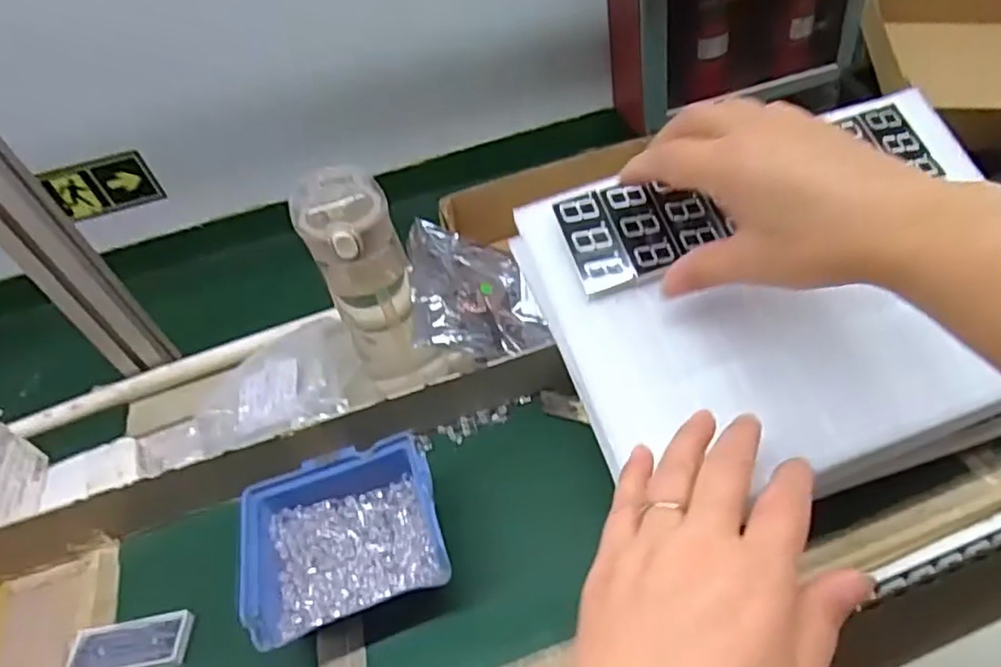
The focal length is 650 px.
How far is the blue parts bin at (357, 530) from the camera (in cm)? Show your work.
Edges: (238, 581), (436, 507)
Actual size ≈ 12.0 cm
Apparent size = √((436 - 238)² + (581 - 507)²) = 211 px
Depth = focal length × actual size / apparent size = 650 × 12.0 / 211 = 37.0 cm
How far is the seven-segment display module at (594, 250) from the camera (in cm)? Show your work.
Edges: (577, 193), (614, 290)
Actual size ≈ 5.8 cm
Apparent size = √((614 - 577)² + (290 - 193)²) = 104 px
Depth = focal length × actual size / apparent size = 650 × 5.8 / 104 = 36.2 cm
